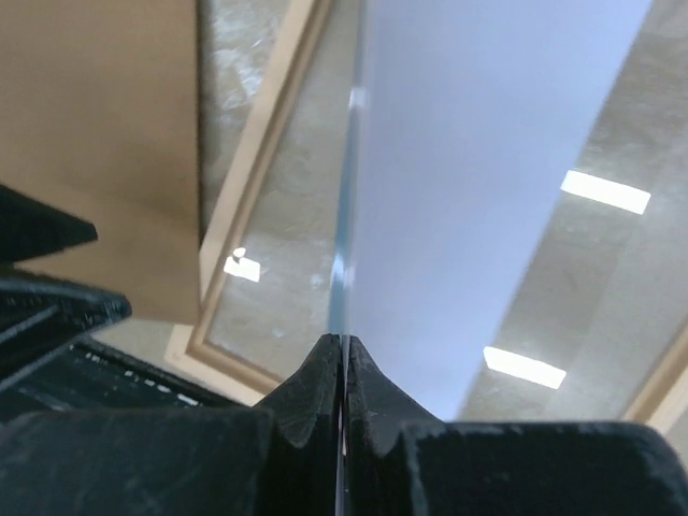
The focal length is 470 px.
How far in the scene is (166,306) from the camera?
369 millimetres

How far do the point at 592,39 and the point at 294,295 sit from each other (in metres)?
0.254

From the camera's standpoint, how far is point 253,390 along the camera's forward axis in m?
0.352

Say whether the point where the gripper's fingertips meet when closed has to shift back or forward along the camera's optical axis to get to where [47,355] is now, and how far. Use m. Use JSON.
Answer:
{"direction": "forward", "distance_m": 0.071}

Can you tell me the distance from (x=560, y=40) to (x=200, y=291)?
29.8cm

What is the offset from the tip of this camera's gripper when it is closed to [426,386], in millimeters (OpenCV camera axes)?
(61, 66, 193)

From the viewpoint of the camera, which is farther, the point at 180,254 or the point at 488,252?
the point at 180,254

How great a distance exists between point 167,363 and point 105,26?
0.849 feet

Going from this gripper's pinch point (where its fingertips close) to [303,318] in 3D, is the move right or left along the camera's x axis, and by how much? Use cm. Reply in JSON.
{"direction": "left", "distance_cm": 2.9}

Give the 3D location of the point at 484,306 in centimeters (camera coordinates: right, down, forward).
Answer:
(9.7, 3.4, 32.1)

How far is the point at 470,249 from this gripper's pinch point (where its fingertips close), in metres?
0.190

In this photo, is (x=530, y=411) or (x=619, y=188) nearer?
(x=619, y=188)

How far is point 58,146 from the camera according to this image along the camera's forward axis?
1.179ft

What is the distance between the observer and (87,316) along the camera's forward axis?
0.734 feet

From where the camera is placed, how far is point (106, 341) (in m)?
0.392

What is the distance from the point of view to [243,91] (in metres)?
0.325

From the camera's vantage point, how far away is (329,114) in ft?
1.036

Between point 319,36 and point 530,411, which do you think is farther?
point 530,411

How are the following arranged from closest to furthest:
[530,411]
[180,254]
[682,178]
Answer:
[682,178]
[530,411]
[180,254]

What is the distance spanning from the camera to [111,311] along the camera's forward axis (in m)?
0.231

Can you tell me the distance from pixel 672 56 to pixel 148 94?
1.111ft

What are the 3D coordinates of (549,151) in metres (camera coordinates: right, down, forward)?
(0.130, -0.067, 0.292)

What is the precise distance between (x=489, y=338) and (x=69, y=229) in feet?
0.918

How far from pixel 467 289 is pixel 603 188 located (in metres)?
0.107

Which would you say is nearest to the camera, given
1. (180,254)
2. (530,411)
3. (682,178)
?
(682,178)

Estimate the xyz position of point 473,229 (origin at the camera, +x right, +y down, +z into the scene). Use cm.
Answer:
(8.6, -1.9, 31.1)

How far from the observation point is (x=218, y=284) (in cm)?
36.0
